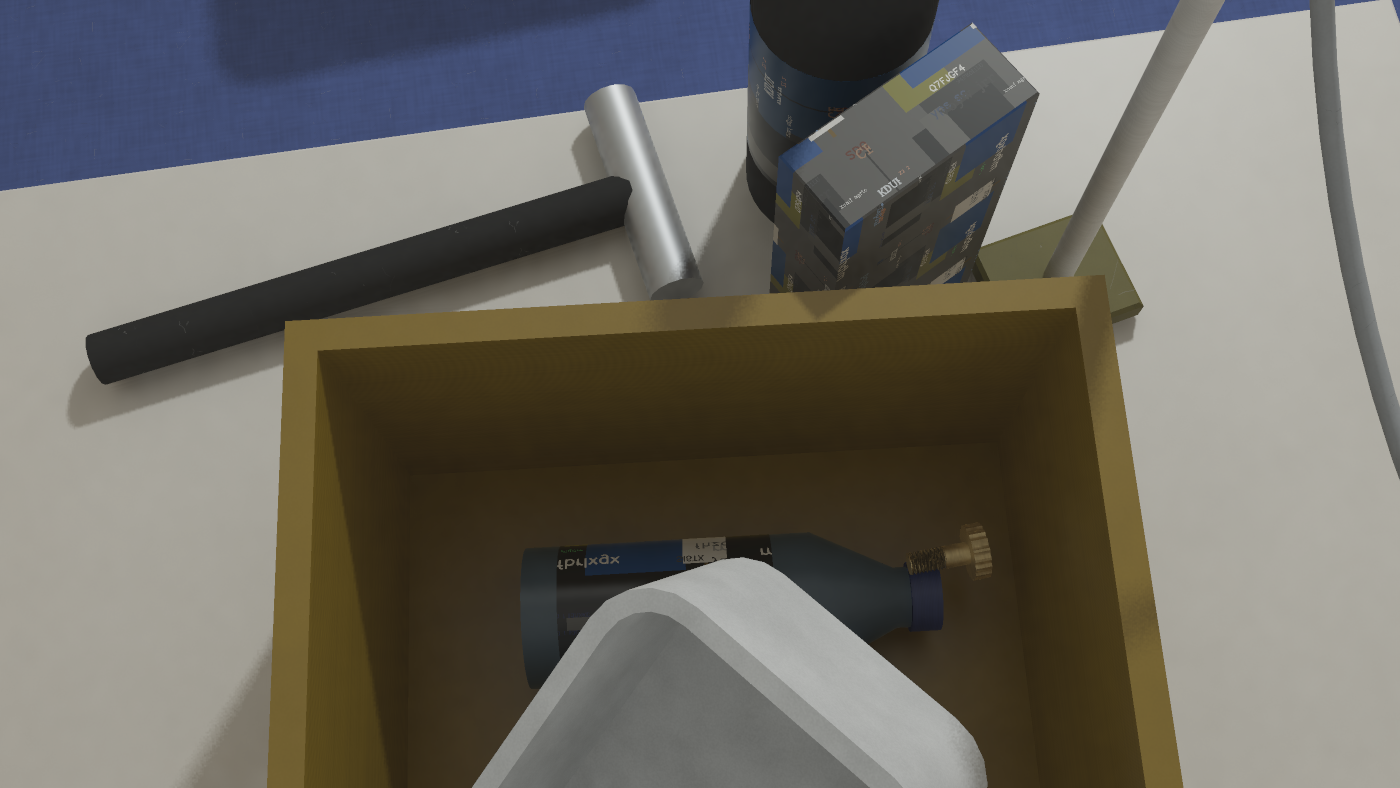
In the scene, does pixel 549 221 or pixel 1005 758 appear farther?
pixel 549 221

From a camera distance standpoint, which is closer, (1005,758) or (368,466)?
(368,466)

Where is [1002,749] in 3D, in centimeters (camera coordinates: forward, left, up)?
(65.4, -13.3, -15.6)

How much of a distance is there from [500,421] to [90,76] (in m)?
1.390

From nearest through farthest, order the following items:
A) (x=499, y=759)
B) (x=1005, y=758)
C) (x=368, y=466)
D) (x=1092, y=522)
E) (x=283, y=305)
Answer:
(x=499, y=759)
(x=1092, y=522)
(x=368, y=466)
(x=1005, y=758)
(x=283, y=305)

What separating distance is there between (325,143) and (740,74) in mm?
498

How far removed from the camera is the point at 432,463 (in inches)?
26.89

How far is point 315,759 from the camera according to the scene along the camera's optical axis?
50.8cm

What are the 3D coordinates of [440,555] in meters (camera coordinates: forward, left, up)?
(0.687, 0.119, -0.074)

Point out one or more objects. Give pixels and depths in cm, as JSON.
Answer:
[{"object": "hammer", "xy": [438, 255], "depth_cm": 71.2}]

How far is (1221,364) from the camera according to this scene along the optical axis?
2.339 feet

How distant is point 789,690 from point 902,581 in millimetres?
197

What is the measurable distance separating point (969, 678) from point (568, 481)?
0.667 ft

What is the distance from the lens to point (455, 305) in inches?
28.74

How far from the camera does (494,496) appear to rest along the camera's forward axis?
0.695m

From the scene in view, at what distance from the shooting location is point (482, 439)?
0.653m

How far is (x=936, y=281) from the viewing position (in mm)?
671

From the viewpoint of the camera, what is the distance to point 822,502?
691 mm
